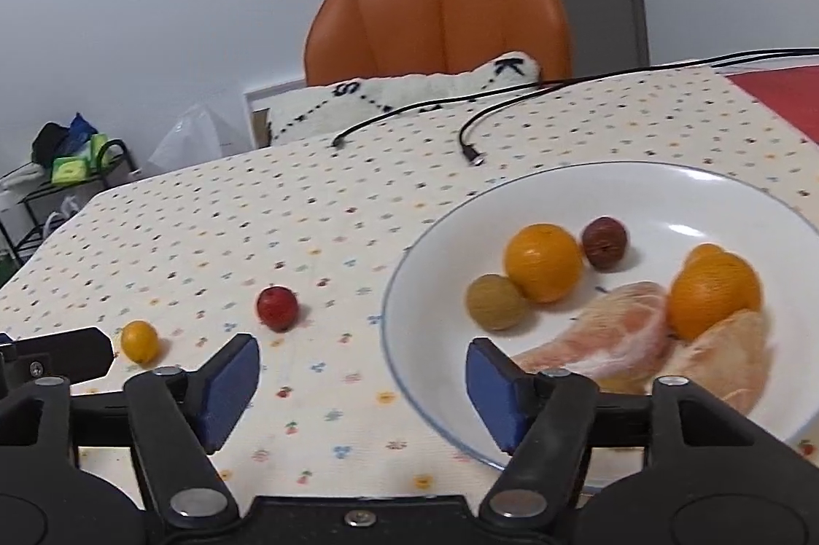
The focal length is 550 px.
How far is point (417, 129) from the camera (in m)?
0.519
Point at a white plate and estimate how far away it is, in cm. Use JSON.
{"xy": [792, 221], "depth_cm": 20.1}
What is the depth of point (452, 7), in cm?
89.8
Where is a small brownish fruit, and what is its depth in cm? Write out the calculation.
Position in the image: (496, 302)
Edges: (474, 280), (515, 328)
Span in the image = √((515 − 474)² + (328 − 280)²) = 63 px
Actual span ≈ 2.9 cm
Depth = focal length × actual span ÷ span in the image = 550 × 2.9 ÷ 63 = 25.3 cm
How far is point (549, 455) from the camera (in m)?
0.067
